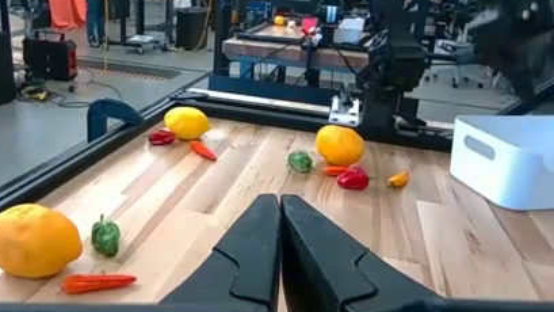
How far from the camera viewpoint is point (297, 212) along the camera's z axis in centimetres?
9.2

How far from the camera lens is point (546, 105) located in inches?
26.69

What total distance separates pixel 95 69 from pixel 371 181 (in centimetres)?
481.9

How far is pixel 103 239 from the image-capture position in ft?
1.255

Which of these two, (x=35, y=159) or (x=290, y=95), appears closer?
(x=290, y=95)

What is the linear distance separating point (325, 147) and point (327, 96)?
107.3cm

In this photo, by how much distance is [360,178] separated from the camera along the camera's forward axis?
56.7cm

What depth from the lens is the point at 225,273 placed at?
65mm

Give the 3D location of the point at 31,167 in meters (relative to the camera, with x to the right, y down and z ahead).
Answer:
(-1.462, 0.070, 2.505)

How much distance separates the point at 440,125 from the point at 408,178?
0.231 meters

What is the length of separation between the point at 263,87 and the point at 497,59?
4.063 ft

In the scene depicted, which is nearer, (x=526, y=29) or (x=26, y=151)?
(x=526, y=29)

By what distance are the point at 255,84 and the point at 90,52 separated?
160.89 inches

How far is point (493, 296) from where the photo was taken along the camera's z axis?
397 mm

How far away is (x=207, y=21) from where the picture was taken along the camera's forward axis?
574.1cm

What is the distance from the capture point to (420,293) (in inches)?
2.46

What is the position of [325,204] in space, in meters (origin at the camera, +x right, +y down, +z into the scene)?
(0.056, 0.056, 0.523)

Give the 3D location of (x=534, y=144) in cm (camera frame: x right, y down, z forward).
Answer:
(37.7, -1.8, 67.2)

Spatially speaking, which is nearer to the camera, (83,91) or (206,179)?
(206,179)

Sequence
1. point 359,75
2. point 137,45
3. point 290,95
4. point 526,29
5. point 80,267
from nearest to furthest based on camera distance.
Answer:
1. point 80,267
2. point 526,29
3. point 359,75
4. point 290,95
5. point 137,45

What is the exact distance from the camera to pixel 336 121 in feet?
2.522

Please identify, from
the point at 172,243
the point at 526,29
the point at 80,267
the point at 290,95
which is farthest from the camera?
the point at 290,95

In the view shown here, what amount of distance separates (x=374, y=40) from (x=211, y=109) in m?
0.306
